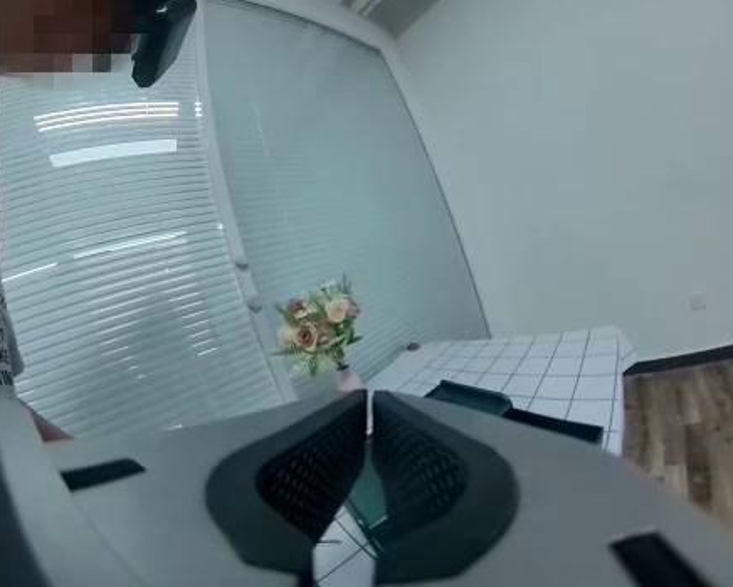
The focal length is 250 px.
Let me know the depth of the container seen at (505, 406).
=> Around 31.9 cm
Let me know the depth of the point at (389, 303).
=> Around 91.2 cm
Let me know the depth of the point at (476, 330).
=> Around 127.4 cm
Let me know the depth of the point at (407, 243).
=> Around 103.1 cm
